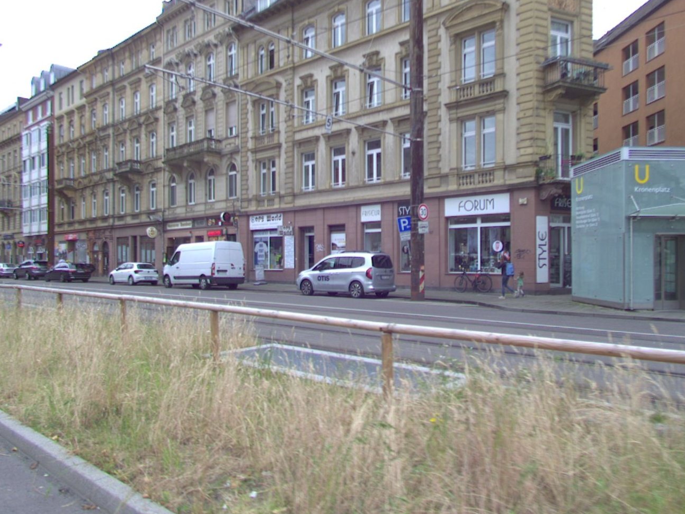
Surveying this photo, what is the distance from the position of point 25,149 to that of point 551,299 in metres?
59.2

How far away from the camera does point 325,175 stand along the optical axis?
27.9 metres

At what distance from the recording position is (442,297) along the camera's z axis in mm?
20636

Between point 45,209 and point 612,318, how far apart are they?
55.2 meters

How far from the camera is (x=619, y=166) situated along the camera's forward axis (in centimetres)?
1513

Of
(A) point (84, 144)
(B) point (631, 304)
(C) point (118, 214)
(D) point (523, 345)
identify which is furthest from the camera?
(A) point (84, 144)

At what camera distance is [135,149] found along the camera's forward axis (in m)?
42.8

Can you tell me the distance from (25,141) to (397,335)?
203 ft

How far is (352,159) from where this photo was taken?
87.5ft

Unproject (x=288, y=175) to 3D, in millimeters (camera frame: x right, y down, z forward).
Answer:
(-3002, -4450, 29690)

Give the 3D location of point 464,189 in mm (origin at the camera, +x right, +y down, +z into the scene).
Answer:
(5135, -2748, 22199)

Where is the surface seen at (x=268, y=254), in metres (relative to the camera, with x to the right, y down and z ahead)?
(-4.39, -0.13, 31.28)

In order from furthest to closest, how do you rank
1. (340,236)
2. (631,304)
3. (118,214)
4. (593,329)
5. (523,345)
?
(118,214) > (340,236) > (631,304) > (593,329) > (523,345)

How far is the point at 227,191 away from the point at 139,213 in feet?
37.2

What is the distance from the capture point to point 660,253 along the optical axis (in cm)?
1545

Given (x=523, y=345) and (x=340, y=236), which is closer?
(x=523, y=345)

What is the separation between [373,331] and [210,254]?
1799 cm

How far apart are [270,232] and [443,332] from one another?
22.0 m

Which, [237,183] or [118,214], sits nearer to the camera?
[237,183]

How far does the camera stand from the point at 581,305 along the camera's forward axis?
53.5ft

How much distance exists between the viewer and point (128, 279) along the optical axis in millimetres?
32831

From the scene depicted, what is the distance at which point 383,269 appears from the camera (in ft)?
67.4
